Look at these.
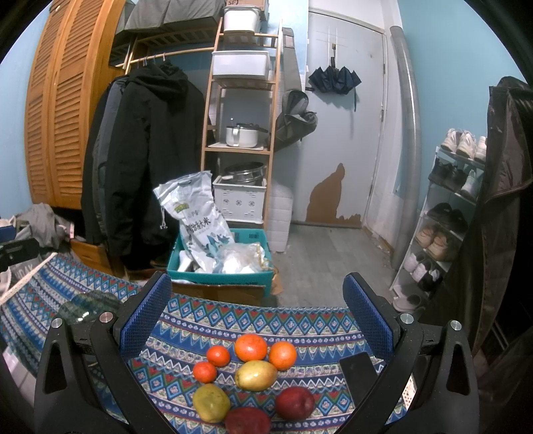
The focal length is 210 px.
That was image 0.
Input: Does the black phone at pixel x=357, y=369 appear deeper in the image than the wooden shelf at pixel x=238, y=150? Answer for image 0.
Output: No.
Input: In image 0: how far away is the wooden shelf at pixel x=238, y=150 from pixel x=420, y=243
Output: 1017mm.
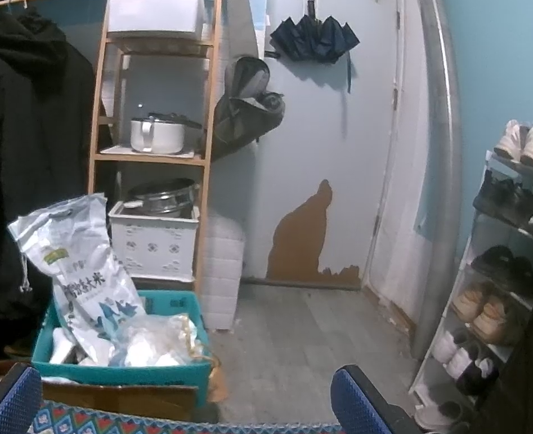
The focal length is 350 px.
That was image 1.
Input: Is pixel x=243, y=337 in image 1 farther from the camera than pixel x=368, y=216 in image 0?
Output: No.
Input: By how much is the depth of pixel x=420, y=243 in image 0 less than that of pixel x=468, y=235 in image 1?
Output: 451mm.
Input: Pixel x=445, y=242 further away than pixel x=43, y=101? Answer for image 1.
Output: Yes.
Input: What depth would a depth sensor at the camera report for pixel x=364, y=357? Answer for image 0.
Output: 331mm.
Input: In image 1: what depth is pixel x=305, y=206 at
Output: 1766mm.
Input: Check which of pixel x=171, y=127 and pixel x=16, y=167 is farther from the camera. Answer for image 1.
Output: Pixel x=171, y=127.
